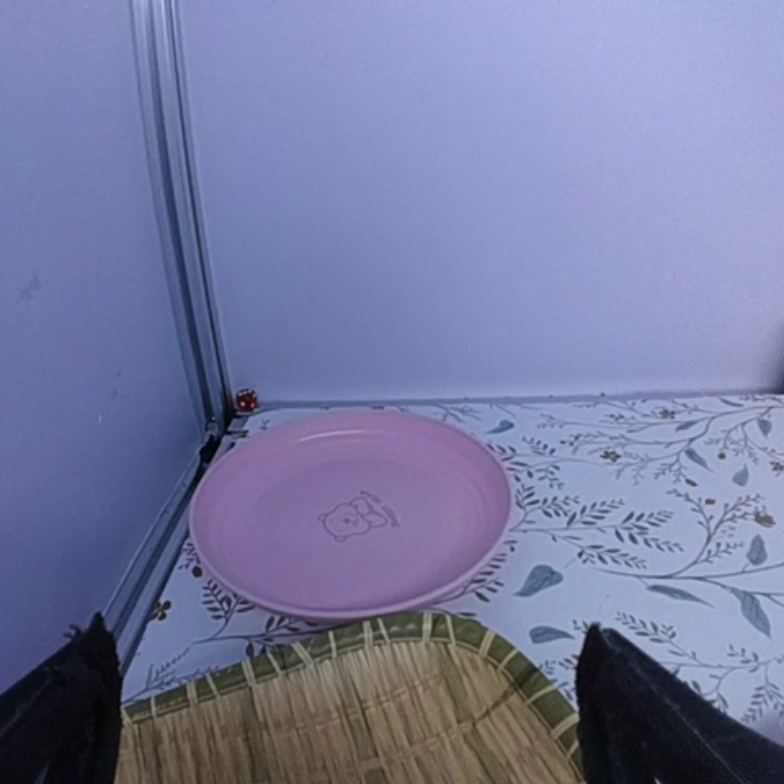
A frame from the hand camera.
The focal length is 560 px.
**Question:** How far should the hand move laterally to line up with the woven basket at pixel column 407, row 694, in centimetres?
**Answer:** right by 2.6 centimetres

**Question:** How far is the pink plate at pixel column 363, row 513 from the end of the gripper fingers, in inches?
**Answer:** 10.2 inches

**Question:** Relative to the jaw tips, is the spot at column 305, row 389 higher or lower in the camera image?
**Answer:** higher

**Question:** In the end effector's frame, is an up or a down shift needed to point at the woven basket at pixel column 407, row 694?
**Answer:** down

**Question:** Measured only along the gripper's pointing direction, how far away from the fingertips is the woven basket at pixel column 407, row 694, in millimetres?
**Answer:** 75 millimetres

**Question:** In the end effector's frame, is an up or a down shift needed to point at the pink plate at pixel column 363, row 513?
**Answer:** down

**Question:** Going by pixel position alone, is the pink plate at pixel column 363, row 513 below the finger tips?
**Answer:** no

